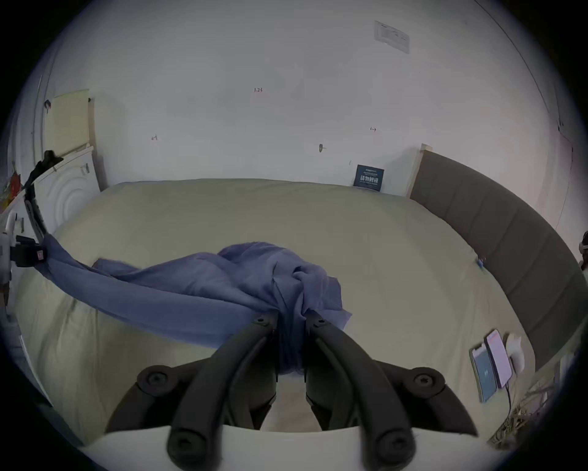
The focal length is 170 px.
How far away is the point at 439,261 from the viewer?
391 millimetres

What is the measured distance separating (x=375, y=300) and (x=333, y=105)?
2.832 ft

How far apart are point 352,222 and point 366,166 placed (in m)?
0.527

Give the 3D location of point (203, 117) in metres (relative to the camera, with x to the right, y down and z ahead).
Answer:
(-0.469, -0.611, 0.683)

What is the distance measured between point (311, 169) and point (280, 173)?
164 millimetres

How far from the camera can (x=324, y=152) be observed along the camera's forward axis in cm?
83.5

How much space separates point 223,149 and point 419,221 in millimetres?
990

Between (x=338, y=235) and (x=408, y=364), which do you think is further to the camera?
(x=338, y=235)

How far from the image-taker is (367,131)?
0.764 meters

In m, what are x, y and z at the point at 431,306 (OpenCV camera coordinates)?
(0.298, 0.153, 0.279)

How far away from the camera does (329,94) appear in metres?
0.657

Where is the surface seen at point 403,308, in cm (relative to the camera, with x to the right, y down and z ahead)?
(21.6, 14.3, 28.3)

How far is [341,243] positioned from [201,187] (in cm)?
67.4

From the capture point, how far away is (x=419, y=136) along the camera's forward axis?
75.1 cm

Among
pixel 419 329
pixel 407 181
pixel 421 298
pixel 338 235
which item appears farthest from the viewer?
pixel 407 181

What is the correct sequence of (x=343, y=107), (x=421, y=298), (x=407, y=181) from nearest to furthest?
(x=421, y=298), (x=343, y=107), (x=407, y=181)

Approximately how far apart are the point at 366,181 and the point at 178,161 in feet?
3.608

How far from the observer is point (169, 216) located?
486 millimetres

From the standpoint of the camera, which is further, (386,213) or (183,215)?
(386,213)

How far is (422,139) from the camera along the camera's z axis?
759 millimetres

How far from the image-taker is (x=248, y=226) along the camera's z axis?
0.475m

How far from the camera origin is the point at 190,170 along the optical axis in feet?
2.758

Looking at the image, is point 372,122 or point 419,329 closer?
point 419,329
